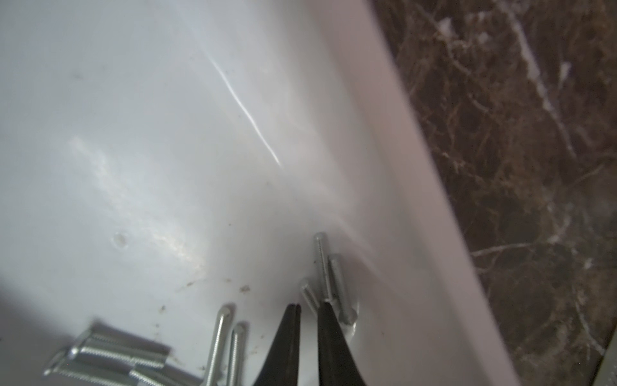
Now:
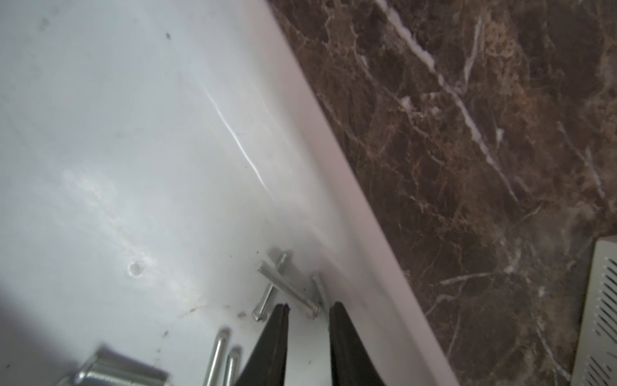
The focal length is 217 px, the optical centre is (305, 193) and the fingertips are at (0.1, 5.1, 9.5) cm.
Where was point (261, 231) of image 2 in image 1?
[262, 194]
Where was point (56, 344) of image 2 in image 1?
[45, 318]
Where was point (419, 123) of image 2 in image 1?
[461, 56]
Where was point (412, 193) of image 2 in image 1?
[445, 149]
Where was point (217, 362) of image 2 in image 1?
[221, 338]
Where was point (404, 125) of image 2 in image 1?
[440, 60]
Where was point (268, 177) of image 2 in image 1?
[268, 128]
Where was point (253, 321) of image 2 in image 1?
[258, 295]
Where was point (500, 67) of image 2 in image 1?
out of view
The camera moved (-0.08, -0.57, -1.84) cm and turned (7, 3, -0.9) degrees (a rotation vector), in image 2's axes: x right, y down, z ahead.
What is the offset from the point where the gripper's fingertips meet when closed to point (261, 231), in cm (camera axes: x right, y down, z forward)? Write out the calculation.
In image 1: (262, 194)
Lens distortion: small
Corrected for the turn = (262, 194) rotated by (-7, -3, 0.9) degrees = (249, 220)
Shift in x = 249 - 261 = -12 px
Pixels from centre = 249 - 305 = -56 px
Depth = (focal length × move right - pixels from centre × move ahead) / shift = (217 × (-0.08) - (-56) × (-1.84)) / (-12) = (-17.36 - 103.04) / (-12) = -120.4 / (-12) = 10.0 cm
Right of the camera ≈ -2.0 cm
Down from the camera ≈ 1.6 cm
Offset = (right, down, depth) - fingertips = (-2.0, 1.6, 10.0) - (0.1, 5.1, 9.5) = (-2.1, -3.5, 0.5) cm
Between the fingers? no
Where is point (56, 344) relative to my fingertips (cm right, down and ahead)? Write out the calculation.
In image 1: (45, 318)
Lens distortion: small
Corrected for the turn = (45, 318) rotated by (-7, -3, 0.9) degrees = (-12, 362)
Shift in x = -12 - 56 = -68 px
Pixels from centre = -12 - 305 = -317 px
Depth = (focal length × move right - pixels from centre × move ahead) / shift = (217 × (-0.08) - (-317) × (-1.84)) / (-68) = (-17.36 - 583.28) / (-68) = -600.64 / (-68) = 8.8 cm
Right of the camera ≈ -10.2 cm
Down from the camera ≈ 5.7 cm
Offset = (right, down, depth) - fingertips = (-10.2, 5.7, 8.8) - (0.1, 5.1, 9.5) = (-10.3, 0.6, -0.7) cm
Between the fingers? no
